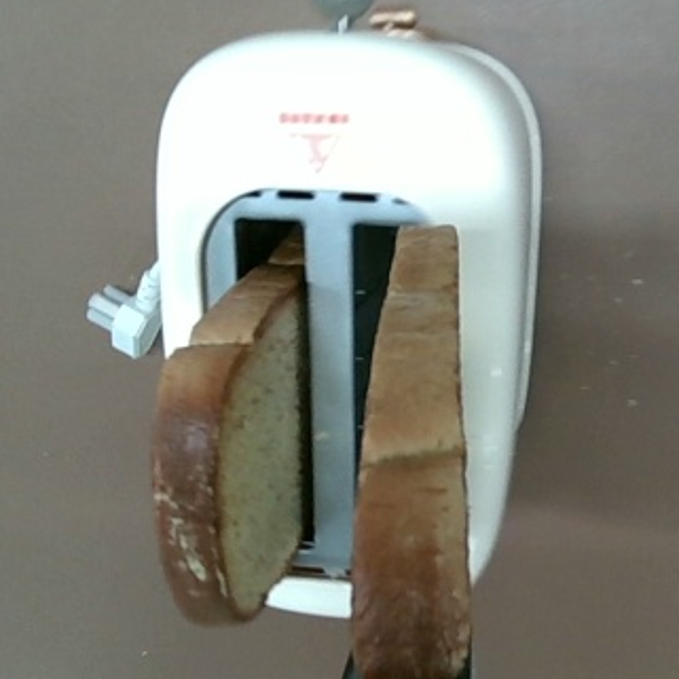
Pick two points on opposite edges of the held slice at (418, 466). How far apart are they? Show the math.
Physical size ~ 1.7 cm
Endpoints: (360, 466), (464, 466)
Size in the image = 464 - 360 = 104 px
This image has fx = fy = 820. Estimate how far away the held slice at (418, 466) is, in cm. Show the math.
Depth = focal length * physical size / size in the image = 820 * 1.7 / 104 = 13.4 cm
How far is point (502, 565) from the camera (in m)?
0.498
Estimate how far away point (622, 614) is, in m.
0.499
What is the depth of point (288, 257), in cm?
30.9
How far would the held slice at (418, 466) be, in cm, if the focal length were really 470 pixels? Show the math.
Depth = focal length * physical size / size in the image = 470 * 1.7 / 104 = 7.7 cm
